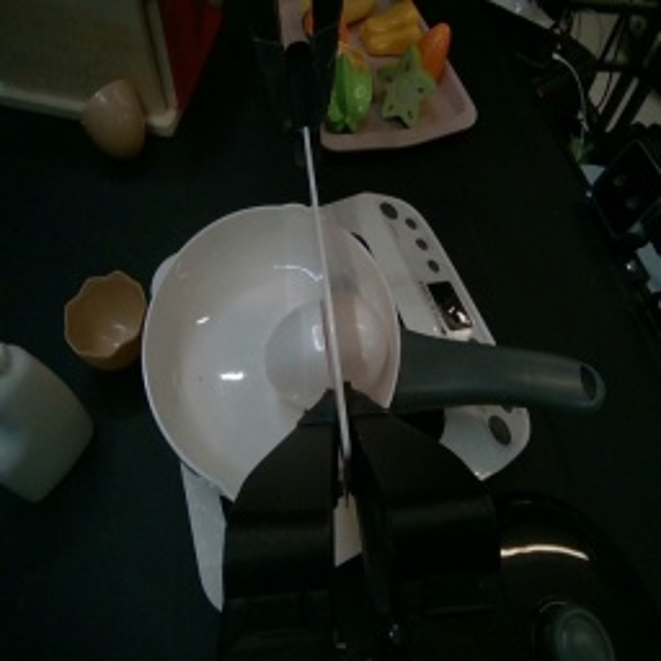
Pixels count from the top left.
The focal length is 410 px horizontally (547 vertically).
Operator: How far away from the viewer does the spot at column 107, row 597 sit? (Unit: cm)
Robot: It's about 18.7 cm away.
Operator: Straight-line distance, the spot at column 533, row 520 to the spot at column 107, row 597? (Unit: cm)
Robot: roughly 21.3 cm
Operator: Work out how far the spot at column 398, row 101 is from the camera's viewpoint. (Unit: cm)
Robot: That's 35.3 cm.
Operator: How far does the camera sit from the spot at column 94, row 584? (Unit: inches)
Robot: 7.4 in, roughly.
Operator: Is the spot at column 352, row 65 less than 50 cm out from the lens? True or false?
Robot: True
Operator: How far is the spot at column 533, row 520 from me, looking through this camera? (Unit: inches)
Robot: 8.3 in.
